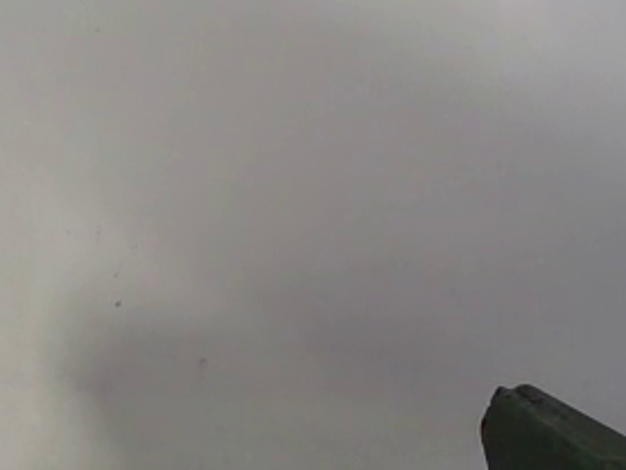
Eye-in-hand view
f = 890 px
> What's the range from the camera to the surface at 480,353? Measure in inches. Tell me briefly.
Maybe 6.7 inches.
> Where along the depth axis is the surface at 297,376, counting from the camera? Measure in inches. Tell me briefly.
That's 6.7 inches.
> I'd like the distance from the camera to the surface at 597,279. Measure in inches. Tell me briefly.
Close to 6.8 inches.
